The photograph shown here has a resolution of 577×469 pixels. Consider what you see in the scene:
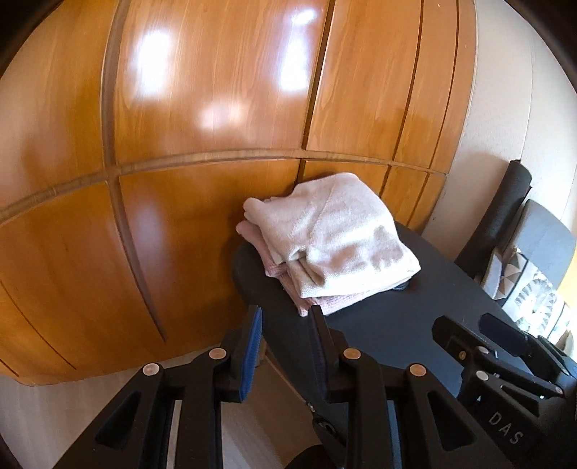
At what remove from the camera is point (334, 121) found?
43.1 centimetres

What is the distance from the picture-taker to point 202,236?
1.460 ft

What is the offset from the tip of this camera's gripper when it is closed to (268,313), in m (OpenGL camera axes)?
(-0.023, -0.057, -0.193)

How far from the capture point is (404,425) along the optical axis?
0.162 feet

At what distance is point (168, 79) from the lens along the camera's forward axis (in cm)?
22.7

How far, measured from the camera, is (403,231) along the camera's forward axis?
58.5 cm

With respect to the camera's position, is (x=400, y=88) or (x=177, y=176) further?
(x=400, y=88)

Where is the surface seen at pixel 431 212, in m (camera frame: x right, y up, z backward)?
(0.932, 0.251, -1.155)

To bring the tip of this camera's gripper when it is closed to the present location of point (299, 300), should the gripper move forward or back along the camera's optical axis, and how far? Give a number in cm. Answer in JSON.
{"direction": "forward", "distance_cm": 17.0}

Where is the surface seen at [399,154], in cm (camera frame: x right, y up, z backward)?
(39.2, 33.2, -62.7)

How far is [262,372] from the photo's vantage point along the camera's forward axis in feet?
2.329

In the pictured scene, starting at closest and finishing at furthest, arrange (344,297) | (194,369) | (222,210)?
1. (194,369)
2. (344,297)
3. (222,210)

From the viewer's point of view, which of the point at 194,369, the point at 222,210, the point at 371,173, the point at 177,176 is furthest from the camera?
the point at 371,173

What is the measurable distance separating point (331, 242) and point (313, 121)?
0.274 metres

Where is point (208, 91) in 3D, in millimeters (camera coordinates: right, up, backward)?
(-121, 262, -275)

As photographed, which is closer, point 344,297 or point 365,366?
point 365,366

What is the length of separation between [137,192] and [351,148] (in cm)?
49.9

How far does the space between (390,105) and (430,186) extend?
65.0 centimetres

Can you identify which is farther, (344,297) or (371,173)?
(371,173)

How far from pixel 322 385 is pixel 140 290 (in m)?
0.502

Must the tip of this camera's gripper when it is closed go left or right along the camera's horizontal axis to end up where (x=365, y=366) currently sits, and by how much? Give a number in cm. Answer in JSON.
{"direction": "right", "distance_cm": 3.0}

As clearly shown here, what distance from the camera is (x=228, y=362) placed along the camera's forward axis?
0.246ft

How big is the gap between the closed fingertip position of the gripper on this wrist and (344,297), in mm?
194

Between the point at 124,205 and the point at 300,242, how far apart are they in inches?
12.30

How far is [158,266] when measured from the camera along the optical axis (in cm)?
42.8

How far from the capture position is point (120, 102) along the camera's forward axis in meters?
0.207

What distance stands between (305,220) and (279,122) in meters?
0.205
